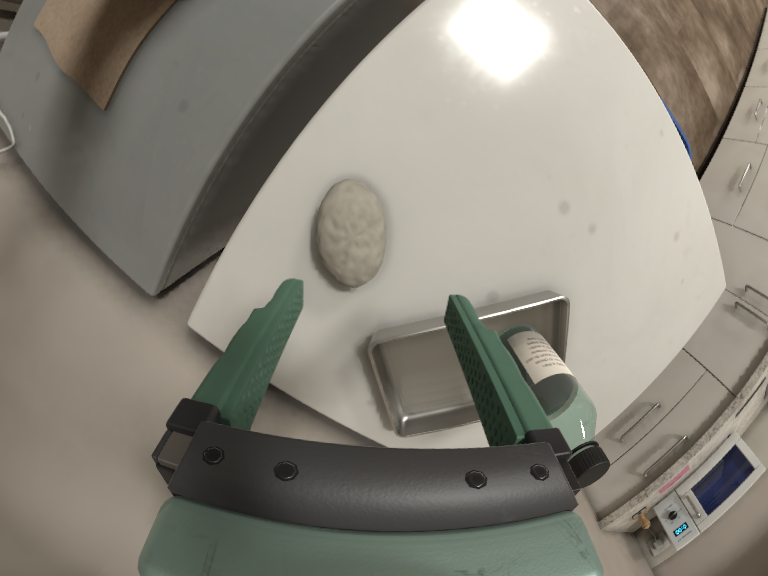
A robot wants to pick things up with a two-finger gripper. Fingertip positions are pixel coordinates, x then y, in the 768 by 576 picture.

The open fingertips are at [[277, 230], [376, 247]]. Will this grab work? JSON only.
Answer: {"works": false, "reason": "finger_hits_object"}

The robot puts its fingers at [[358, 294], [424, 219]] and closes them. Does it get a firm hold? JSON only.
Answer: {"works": false, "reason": "slips"}

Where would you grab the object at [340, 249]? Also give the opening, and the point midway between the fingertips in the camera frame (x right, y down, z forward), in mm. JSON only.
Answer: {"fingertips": [[305, 230], [397, 232]], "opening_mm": 77, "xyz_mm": [-27, -47, 255]}

